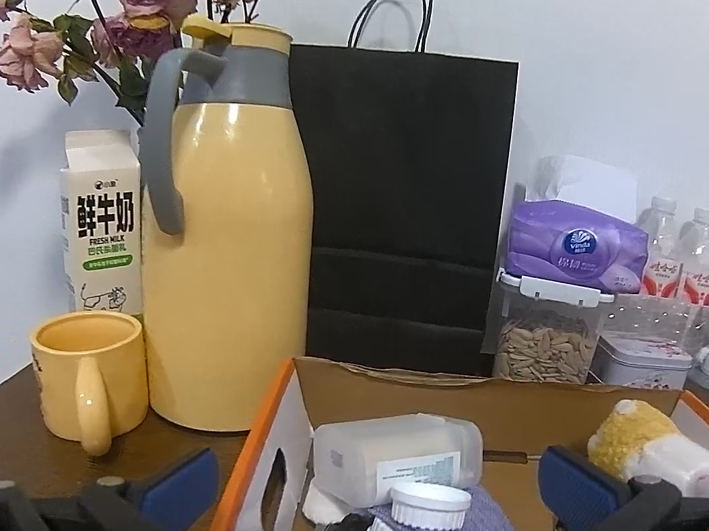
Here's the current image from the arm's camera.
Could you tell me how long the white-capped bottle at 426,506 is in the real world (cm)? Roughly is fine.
4 cm
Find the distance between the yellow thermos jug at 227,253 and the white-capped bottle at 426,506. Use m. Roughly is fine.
0.22 m
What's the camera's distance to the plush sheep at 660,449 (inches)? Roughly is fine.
11 in
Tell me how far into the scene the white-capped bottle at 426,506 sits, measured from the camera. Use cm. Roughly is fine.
23 cm
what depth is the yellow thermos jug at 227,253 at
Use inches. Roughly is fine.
13 in
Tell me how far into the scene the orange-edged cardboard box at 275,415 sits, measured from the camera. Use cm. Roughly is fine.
29 cm
